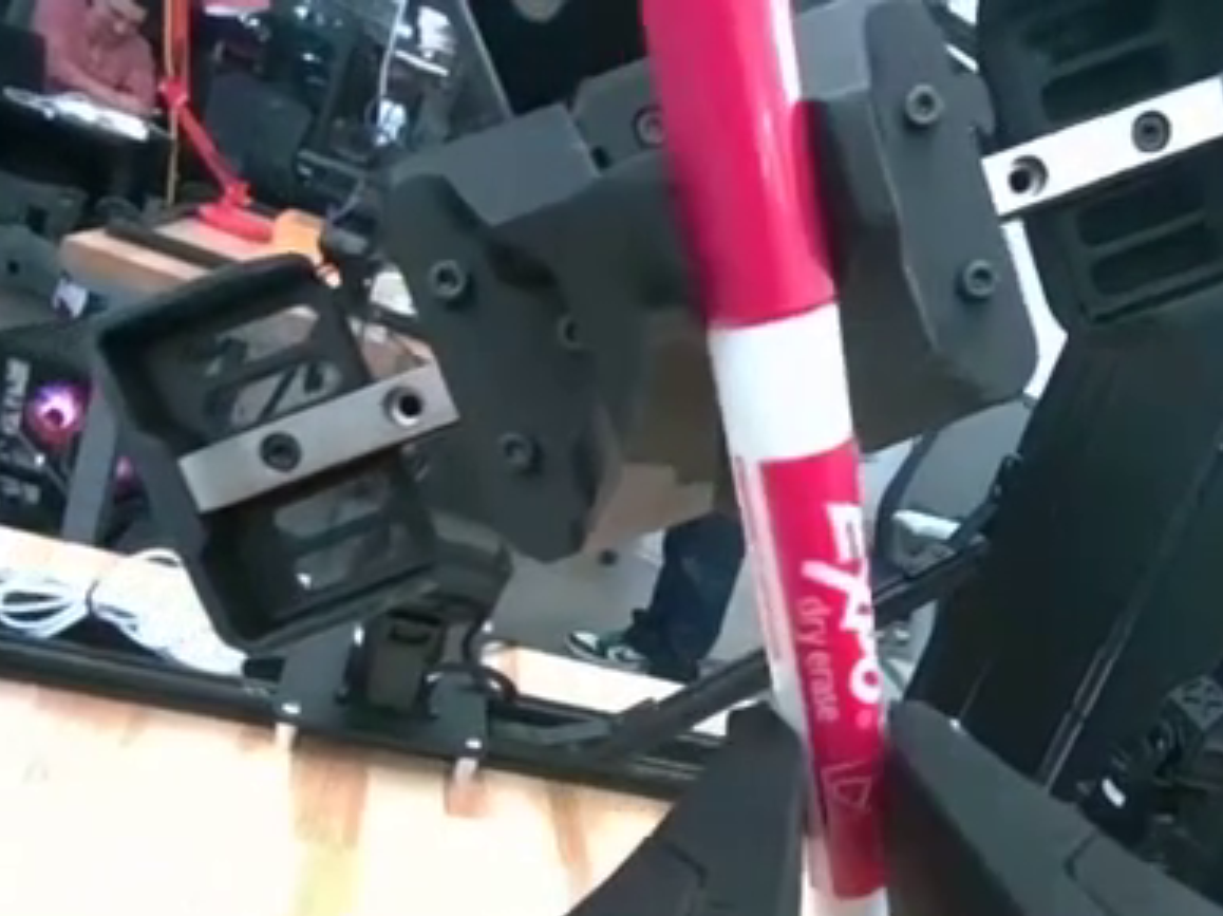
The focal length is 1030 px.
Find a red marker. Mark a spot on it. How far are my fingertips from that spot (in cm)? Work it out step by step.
Where the fingertips would meet: pixel (846, 760), depth ≈ 11.0 cm
Red marker: pixel (777, 477), depth ≈ 8.9 cm
Forward = object depth − fingertip depth = 8.9 − 11.0 = -2.1 cm
Right of the fingertips ≈ -0.8 cm
Down from the fingertips ≈ -2.8 cm
Distance = √(forward² + right² + down²) = √((-2.1)² + (-0.8)² + (-2.8)²) = 3.6 cm
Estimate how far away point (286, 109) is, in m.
3.26
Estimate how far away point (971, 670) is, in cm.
328.8
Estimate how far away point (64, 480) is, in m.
2.08
